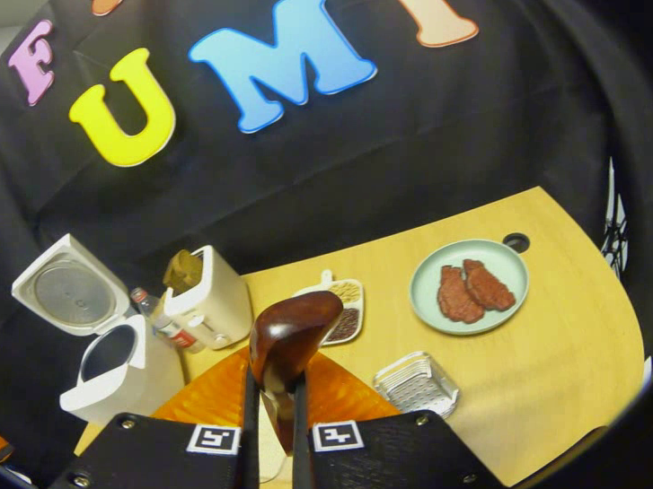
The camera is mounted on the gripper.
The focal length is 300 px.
1. For my depth test, please say which of pixel 509,297 and the wooden spoon @ 288,333 is the farther object.
Pixel 509,297.
2. Give me the depth of pixel 467,356. Answer in cm.
36 cm.
3. Can you tell me which is farther away, pixel 260,385 or pixel 116,179?
Pixel 116,179.
4. Is it more than 30 cm from the camera to pixel 104,90?
Yes.
